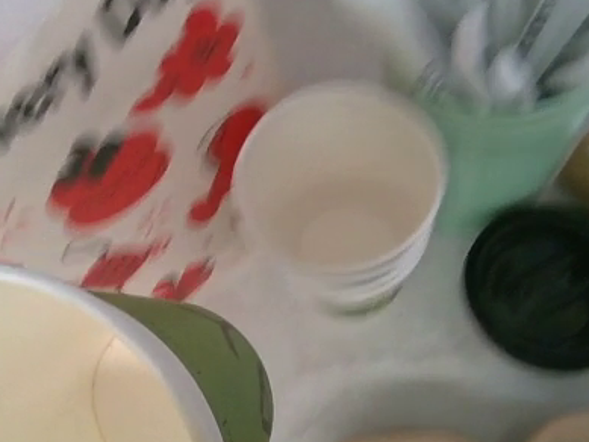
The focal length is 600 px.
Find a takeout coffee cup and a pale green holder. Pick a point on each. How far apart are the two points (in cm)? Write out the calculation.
Takeout coffee cup: pixel (339, 170), depth: about 28.8 cm
Pale green holder: pixel (504, 158), depth: about 28.2 cm
Offset across the image: about 7.8 cm
Depth offset = 28.8 - 28.2 = 0.6 cm
Straight-line distance = sqrt(offset across the image^2 + depth offset^2) = sqrt(7.8^2 + 0.6^2) = 7.8 cm
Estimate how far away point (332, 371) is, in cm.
38.7
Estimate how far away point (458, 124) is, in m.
0.257
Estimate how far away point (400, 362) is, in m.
0.377
